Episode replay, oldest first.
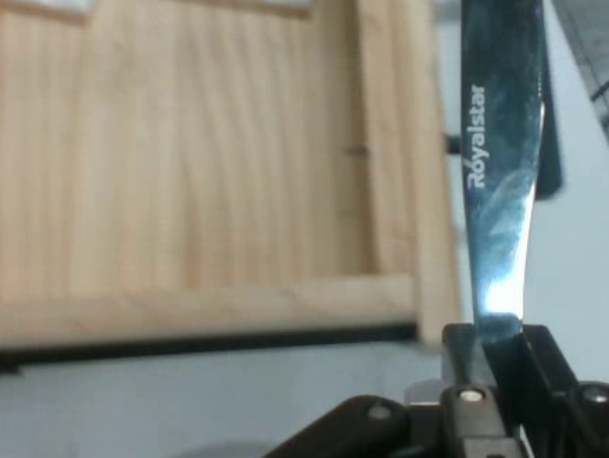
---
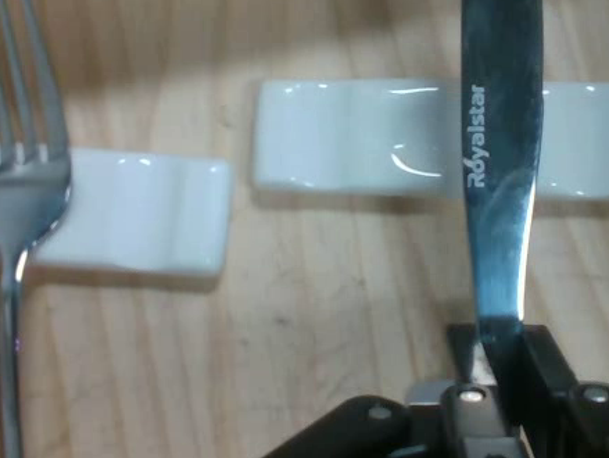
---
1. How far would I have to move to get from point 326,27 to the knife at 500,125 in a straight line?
approximately 10.2 cm
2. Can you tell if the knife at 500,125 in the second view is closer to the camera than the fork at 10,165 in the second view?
yes
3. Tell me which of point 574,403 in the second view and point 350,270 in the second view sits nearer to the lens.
point 574,403 in the second view
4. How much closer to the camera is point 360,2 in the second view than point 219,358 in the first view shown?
17.0 cm
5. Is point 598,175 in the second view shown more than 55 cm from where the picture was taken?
no
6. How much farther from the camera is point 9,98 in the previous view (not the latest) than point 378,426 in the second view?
35.1 cm
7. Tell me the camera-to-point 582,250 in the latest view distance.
approximately 24.2 cm
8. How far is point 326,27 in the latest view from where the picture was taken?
approximately 26.3 cm
